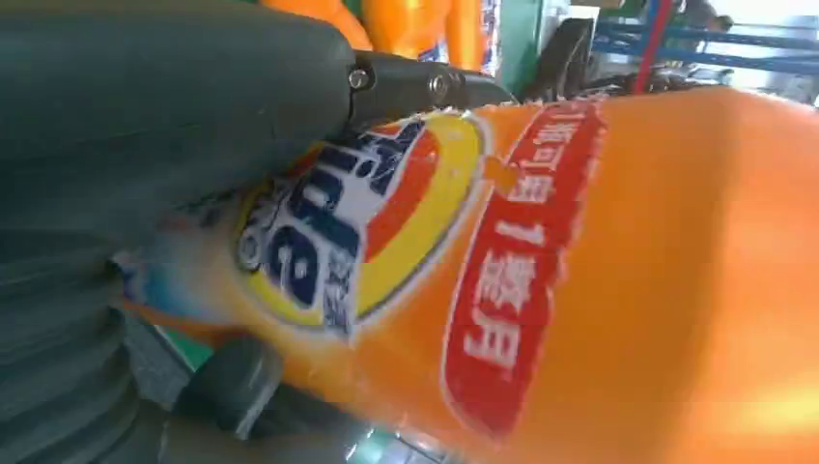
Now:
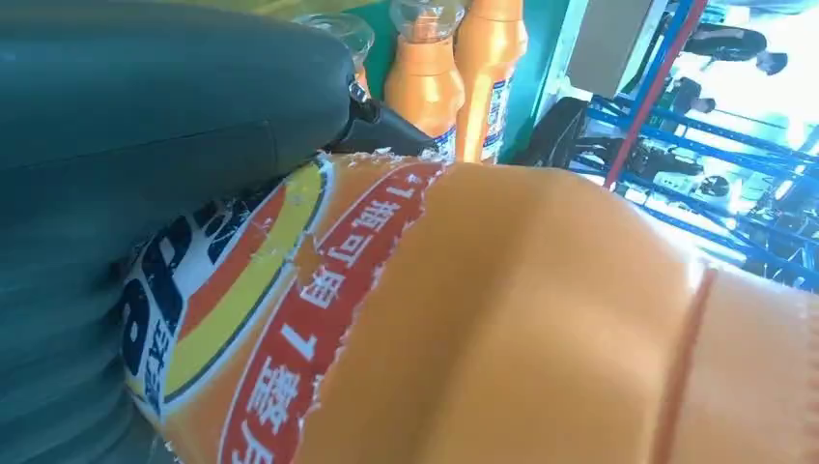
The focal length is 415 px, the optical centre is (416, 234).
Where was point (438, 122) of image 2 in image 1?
[425, 31]
